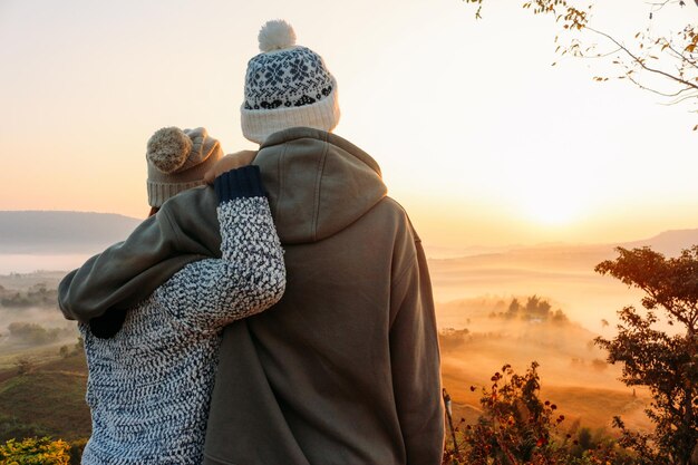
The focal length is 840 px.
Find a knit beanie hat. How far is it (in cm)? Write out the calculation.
Pixel: (287, 87)
Edges: (279, 20), (291, 126)
Span in pixels = √((291 - 279)² + (126 - 20)²) = 107 px
True span ≈ 25.0 cm
Depth = focal length × true span / span in pixels = 840 × 25.0 / 107 = 196.3 cm
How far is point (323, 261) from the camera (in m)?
1.86
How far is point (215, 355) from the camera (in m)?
1.91
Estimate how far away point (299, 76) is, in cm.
195.7
